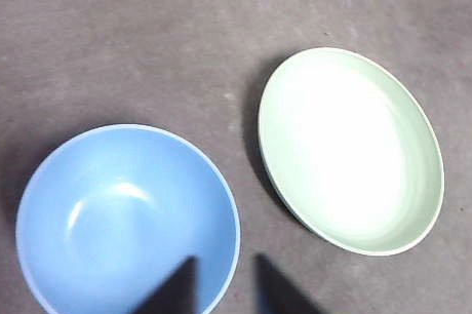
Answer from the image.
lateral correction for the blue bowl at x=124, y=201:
left
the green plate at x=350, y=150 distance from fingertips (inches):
13.6
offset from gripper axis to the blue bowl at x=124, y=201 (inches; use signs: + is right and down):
(-3.0, 3.1)
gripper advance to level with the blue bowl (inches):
7.9
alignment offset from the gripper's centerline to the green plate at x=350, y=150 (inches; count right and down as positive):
(4.6, 3.2)
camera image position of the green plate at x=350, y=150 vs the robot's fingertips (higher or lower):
higher
